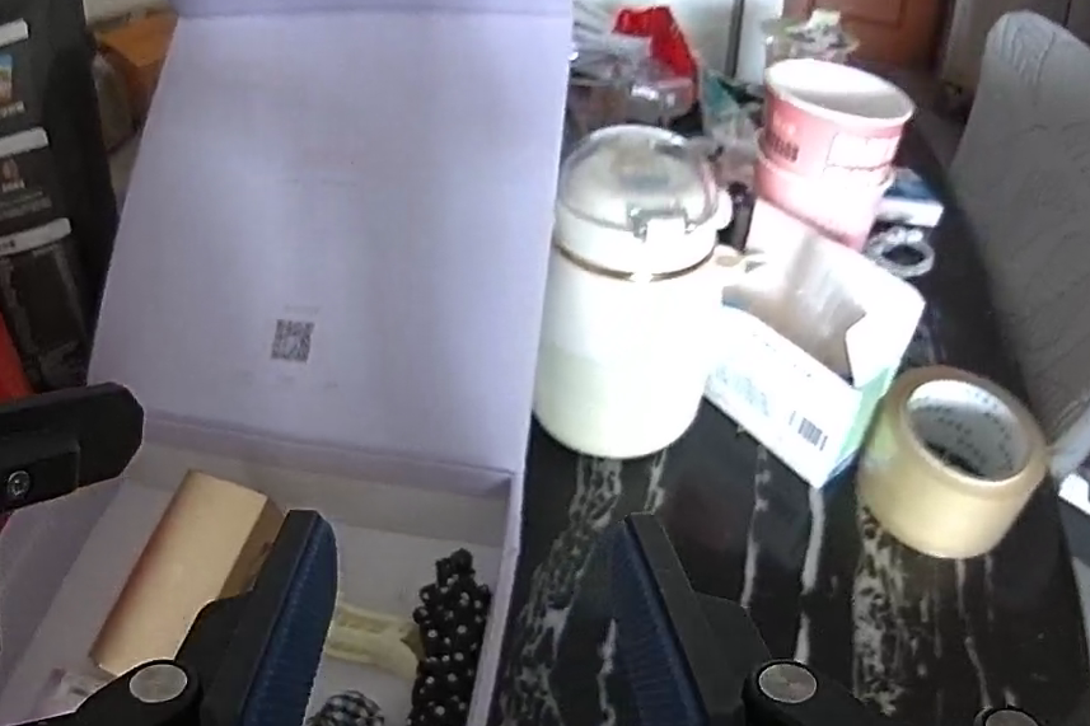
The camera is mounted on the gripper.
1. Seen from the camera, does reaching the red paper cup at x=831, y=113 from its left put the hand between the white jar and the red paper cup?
Yes.
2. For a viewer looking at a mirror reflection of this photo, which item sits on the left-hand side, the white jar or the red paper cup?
The red paper cup.
